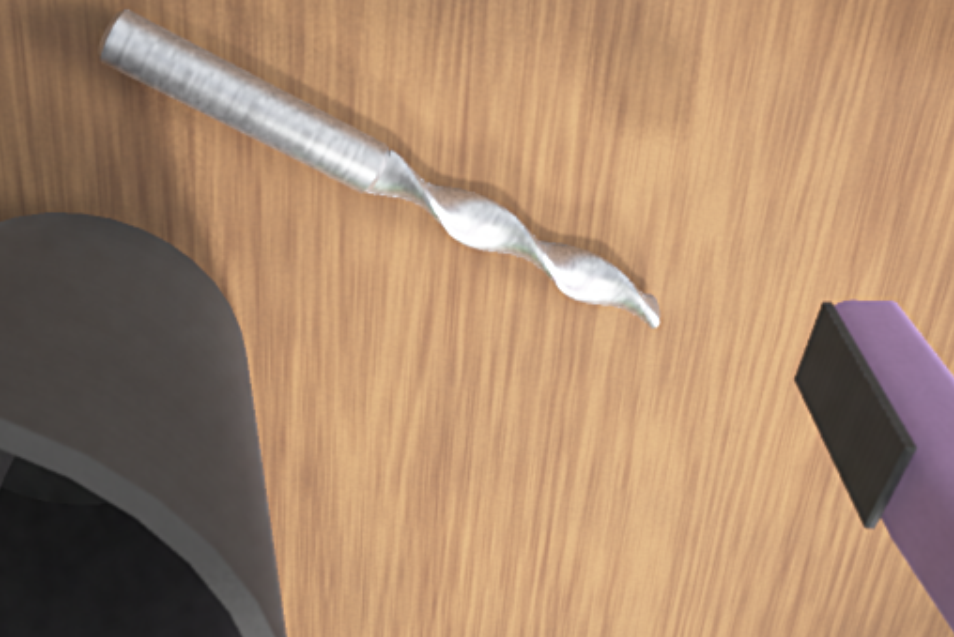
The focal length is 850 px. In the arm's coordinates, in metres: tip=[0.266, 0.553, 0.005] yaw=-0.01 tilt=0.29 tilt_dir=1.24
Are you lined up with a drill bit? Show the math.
Drill bit: at (350, 156)
Where the gripper would land: (403, 229)
Gap right in the image ≈ -0.009 m
Gap up in the image ≈ 0.017 m
Image right, in the arm's axes = (cos(yaw), sin(yaw)) = (cos(-0.01), sin(-0.01)) = (1.000, -0.010)
Image up, in the arm's axes = (-sin(yaw), cos(yaw)) = (0.010, 1.000)
Move = gap right · image right + gap up · image up = -0.009 · (1.000, -0.010) + 0.017 · (0.010, 1.000) = (-0.009, 0.017) m
New position = tip + move = (0.266, 0.553) + (-0.009, 0.017) = (0.257, 0.570) m
Distance to move = √((-0.009)² + 0.017²) = 0.019 m
Lined up (within 0.02 m)? 0.019 < 0.02, so yes
